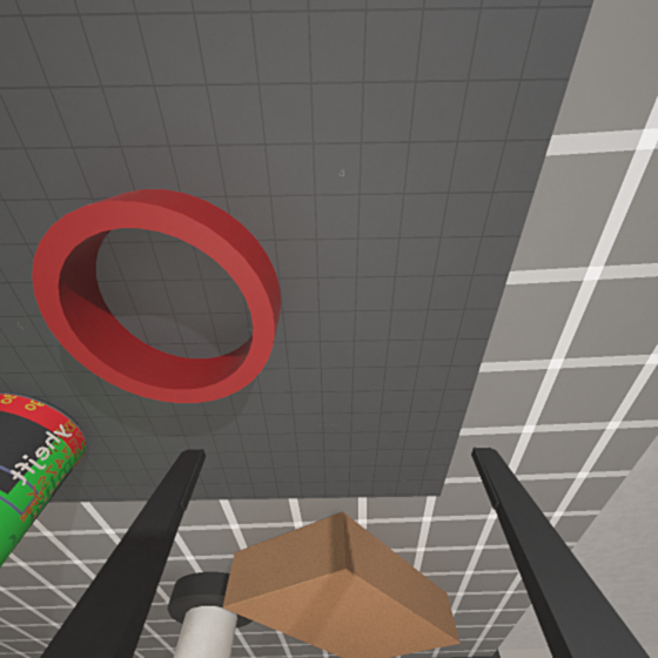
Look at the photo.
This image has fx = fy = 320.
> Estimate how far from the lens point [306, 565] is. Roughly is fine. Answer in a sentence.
It's about 24 centimeters away.
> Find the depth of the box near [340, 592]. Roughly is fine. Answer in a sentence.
That's 24 centimeters.
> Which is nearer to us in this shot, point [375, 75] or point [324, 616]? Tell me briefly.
Should be point [375, 75].
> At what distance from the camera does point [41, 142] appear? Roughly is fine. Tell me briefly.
12 centimeters or so.
